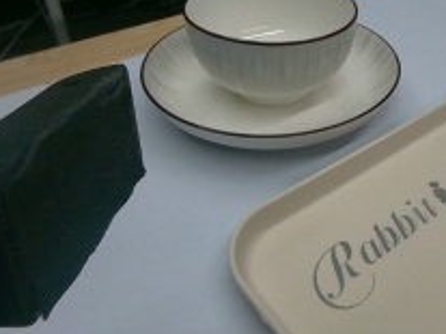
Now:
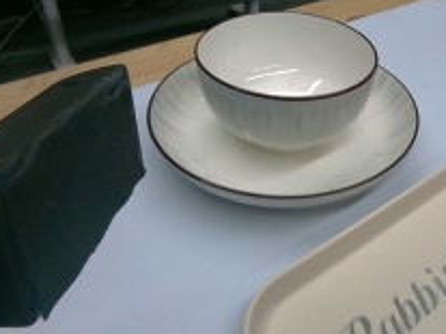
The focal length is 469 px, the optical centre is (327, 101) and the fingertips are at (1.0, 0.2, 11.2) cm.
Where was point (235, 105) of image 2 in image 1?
[221, 58]
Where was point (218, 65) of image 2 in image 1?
[207, 25]
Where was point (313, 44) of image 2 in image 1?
[295, 0]
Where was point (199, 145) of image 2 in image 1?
[192, 100]
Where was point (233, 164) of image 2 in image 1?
[224, 115]
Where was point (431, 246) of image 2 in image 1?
[411, 182]
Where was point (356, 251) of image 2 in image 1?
[339, 187]
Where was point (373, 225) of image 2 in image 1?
[355, 163]
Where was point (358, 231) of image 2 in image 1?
[339, 169]
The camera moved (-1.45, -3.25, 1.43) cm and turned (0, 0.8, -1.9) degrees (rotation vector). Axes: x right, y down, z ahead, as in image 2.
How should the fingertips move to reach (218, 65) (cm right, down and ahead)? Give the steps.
In image 1: (207, 25)
Lens distortion: small
Corrected for the turn = (207, 25) rotated by (0, -0.8, 1.9) degrees = (203, 21)
Parallax in y = 21 - 65 = -44 px
Pixels from centre = 21 - 101 = -80 px
Depth = (focal length * move down - pixels from centre * move ahead) / parallax = (469 * (-3.25) - (-80) * 1.43) / (-44) = (-1524.25 - (-114.4)) / (-44) = -1409.85 / (-44) = 32.0 cm
Right of the camera = (x - centre x) * depth / focal length = (218 - 327) * 32.0 / 469 = -7.4 cm
Down from the camera = (y - centre y) * depth / focal length = (65 - 101) * 32.0 / 469 = -2.5 cm
Offset = (right, down, depth) - fingertips = (-7.4, -2.5, 32.0) - (1.0, 0.2, 11.2) = (-8.4, -2.7, 20.8) cm
Would the fingertips close on that exact spot? no
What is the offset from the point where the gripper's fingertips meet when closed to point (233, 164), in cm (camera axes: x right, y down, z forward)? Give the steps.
In image 1: (224, 115)
Lens distortion: small
Corrected for the turn = (224, 115) rotated by (0, -0.8, 1.9) degrees = (217, 112)
Parallax in y = 112 - 164 = -52 px
Pixels from centre = 112 - 101 = 11 px
Depth = (focal length * move down - pixels from centre * move ahead) / parallax = (469 * (-3.25) - 11 * 1.43) / (-52) = (-1524.25 - 15.73) / (-52) = -1539.98 / (-52) = 29.6 cm
Right of the camera = (x - centre x) * depth / focal length = (233 - 327) * 29.6 / 469 = -5.9 cm
Down from the camera = (y - centre y) * depth / focal length = (164 - 101) * 29.6 / 469 = 4.0 cm
Offset = (right, down, depth) - fingertips = (-5.9, 4.0, 29.6) - (1.0, 0.2, 11.2) = (-6.9, 3.8, 18.4) cm
Would the fingertips close on that exact spot? no
